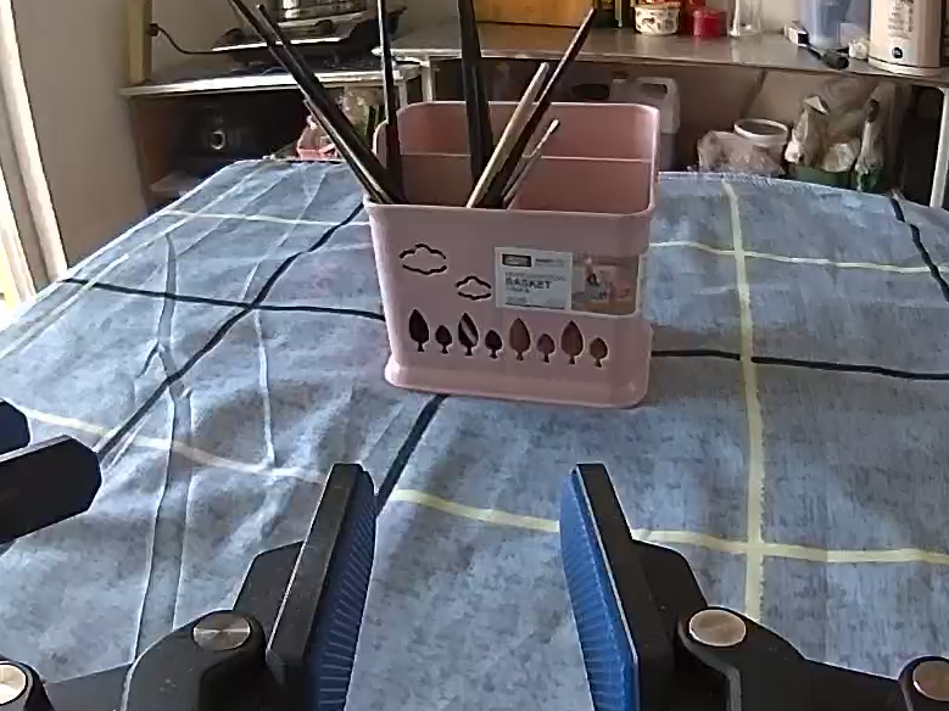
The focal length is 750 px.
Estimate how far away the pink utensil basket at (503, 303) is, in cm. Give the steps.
True size: about 14.0 cm
Edges: (374, 246), (645, 256)
Size in pixels = sqrt((645 - 374)^2 + (256 - 246)^2) = 271 px
Depth = focal length * true size / size in pixels = 750 * 14.0 / 271 = 38.7 cm
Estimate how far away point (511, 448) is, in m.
0.37
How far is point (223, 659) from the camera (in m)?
0.07
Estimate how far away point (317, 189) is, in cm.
73.1
